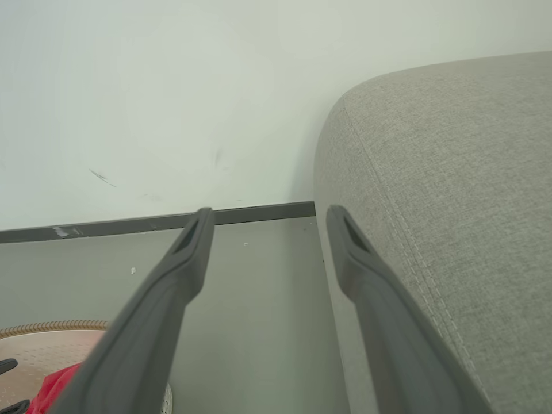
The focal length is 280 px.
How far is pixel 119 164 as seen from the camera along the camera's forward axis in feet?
1.833

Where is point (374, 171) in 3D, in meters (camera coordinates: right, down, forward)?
(0.084, -0.031, 0.253)

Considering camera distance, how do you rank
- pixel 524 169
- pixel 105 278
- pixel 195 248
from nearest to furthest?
pixel 195 248 < pixel 524 169 < pixel 105 278

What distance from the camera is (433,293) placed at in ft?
0.557

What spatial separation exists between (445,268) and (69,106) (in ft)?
1.932

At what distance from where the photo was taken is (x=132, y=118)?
48.9 centimetres

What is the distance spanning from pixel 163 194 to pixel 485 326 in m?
0.600

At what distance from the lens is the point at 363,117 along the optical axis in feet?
1.014

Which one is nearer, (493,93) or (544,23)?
(493,93)

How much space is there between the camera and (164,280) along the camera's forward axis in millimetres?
76

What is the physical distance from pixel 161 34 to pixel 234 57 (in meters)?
0.109

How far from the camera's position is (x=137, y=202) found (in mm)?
638

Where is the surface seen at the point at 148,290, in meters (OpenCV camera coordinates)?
(-0.033, 0.022, 0.072)

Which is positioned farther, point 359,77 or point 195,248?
point 359,77

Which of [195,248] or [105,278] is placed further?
[105,278]

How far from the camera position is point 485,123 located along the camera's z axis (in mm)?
230

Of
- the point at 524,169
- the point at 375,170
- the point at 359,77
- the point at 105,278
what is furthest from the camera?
the point at 105,278

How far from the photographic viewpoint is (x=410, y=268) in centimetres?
18.8

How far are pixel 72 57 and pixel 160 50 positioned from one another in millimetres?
144

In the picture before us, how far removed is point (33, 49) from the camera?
39.9 centimetres

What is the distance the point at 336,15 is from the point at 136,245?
2.024 ft

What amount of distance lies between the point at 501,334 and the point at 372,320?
0.114 metres

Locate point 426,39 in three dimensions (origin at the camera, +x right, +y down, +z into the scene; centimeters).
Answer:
(21.2, -23.7, 41.0)
